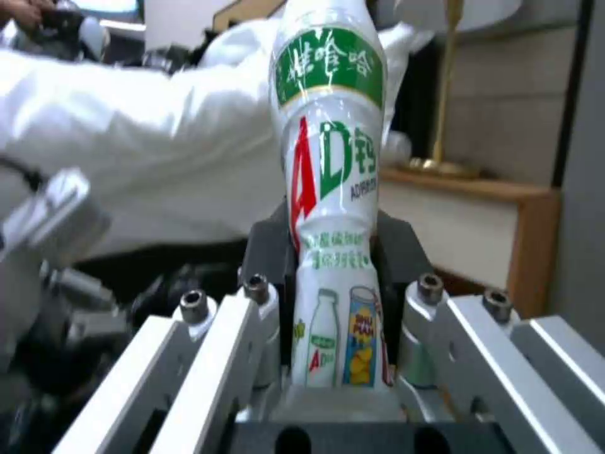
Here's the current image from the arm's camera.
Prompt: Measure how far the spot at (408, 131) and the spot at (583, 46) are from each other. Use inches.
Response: 18.1 inches

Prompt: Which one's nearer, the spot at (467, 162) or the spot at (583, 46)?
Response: The spot at (583, 46)

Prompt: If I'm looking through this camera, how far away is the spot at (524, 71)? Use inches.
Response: 32.2 inches

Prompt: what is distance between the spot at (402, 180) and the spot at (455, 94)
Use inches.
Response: 14.3 inches

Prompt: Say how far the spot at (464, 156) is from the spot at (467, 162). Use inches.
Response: 0.7 inches

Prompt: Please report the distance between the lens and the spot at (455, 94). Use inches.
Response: 38.0 inches

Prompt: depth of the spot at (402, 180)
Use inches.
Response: 31.1 inches

